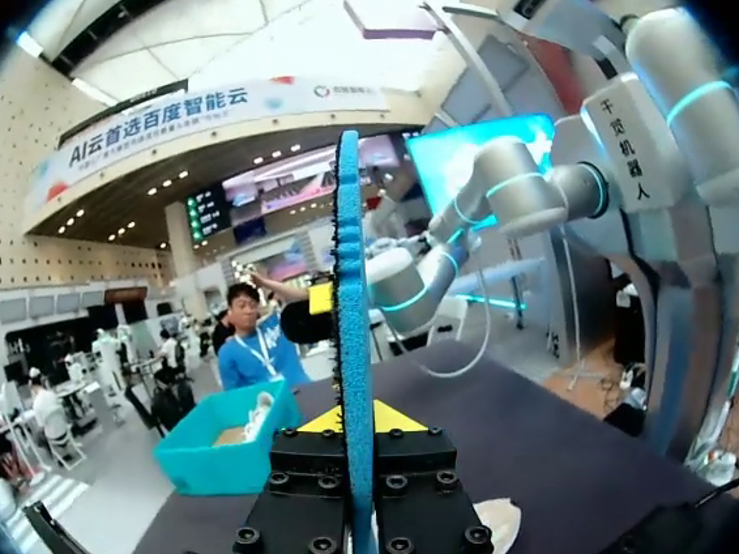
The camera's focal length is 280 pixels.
[INFO] sensor-to-point (278, 243) distance: 259.9 in
[INFO] point (410, 314)–point (286, 333) distance: 10.2 in
[INFO] point (410, 314) depth from viewpoint: 21.4 in
[INFO] shallower of point (286, 333) and point (505, 244): point (286, 333)
[INFO] camera depth of point (316, 396): 36.2 in
[INFO] point (408, 413) vs point (453, 96) nearer camera: point (408, 413)
